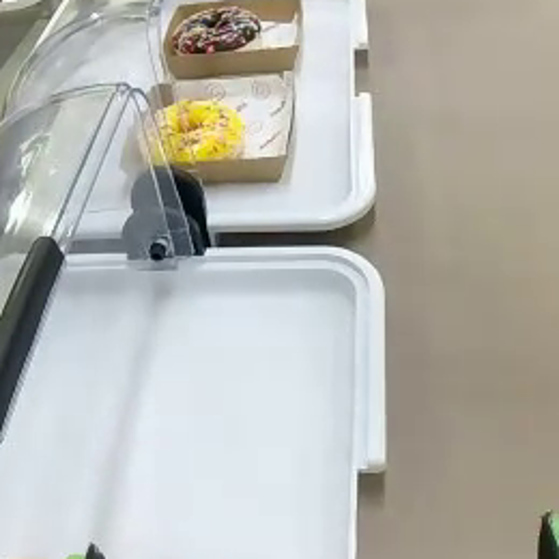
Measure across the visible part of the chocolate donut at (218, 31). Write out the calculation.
True span: about 8.9 cm
Edges: (174, 34), (259, 25)
Apparent span = sqrt((259 - 174)^2 + (34 - 25)^2) = 85 px
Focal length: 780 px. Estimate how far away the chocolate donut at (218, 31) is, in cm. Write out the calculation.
Depth = focal length * true span / apparent span = 780 * 8.9 / 85 = 81.7 cm
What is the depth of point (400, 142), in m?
0.67
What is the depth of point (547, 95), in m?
0.70
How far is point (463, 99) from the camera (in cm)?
70.3
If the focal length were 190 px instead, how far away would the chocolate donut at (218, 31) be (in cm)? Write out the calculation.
Depth = focal length * true span / apparent span = 190 * 8.9 / 85 = 19.9 cm
